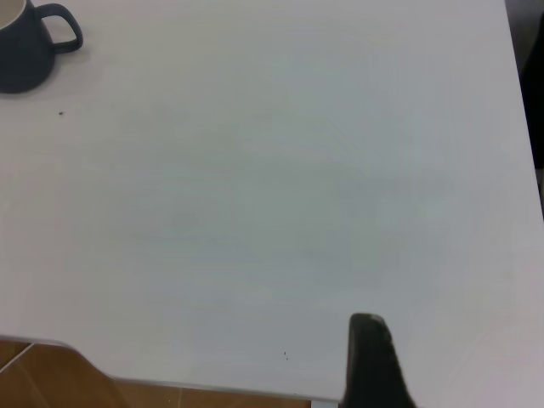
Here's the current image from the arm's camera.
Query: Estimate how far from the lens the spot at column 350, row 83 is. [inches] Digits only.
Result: 24.1
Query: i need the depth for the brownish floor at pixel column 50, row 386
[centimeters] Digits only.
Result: 134.8
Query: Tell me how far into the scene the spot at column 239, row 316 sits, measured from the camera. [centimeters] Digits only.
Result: 48.3
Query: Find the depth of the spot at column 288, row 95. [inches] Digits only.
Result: 23.7
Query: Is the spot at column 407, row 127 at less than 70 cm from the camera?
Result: yes
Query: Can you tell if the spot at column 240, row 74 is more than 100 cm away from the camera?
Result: no
